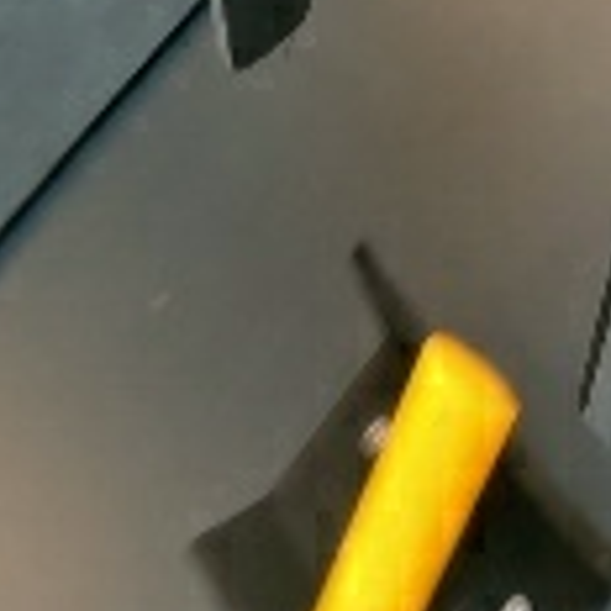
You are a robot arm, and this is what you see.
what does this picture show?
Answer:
a blurry close-up of a plain grey surface with a rounded yellow bar over a dark angular piece at the bottom, and bits of other dark or grey things at the edges.
Out of pixel (55, 97) and the point near (402, 608), which is closer in?
Answer:
point near (402, 608)
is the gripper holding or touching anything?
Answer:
can't tell for sure from this view
Determine the distance from the point near (402, 608) to pixel (107, 592). I need it in inches.
Answer:
5.6
Pixel (576, 534) is how far from the camera? I need it in inches.
Answer:
12.0
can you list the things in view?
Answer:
yellow bar, dark angular piece with shiny screw-like spots, grey surface, dark pointed tip, blue-grey panel in the corner
